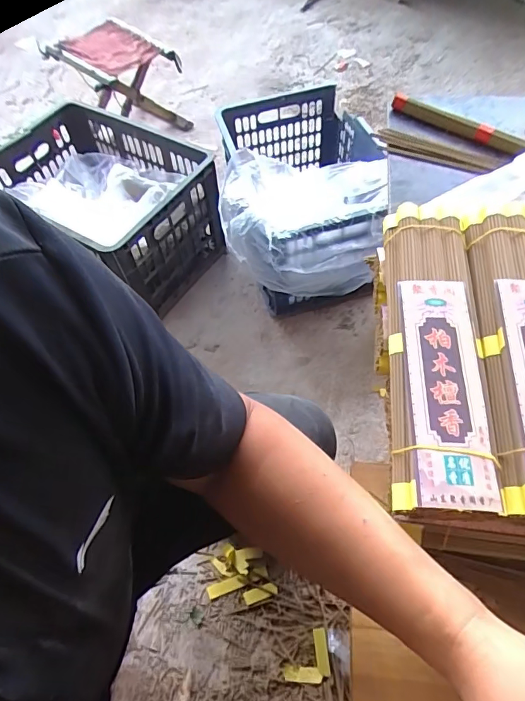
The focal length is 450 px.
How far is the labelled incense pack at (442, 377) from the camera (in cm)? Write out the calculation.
Opposite edges: (436, 213), (447, 509)
Real size ≈ 27.5 cm
Apparent size = √((447 − 436)² + (509 − 213)²) = 296 px
Depth = focal length × real size / apparent size = 450 × 27.5 / 296 = 41.8 cm
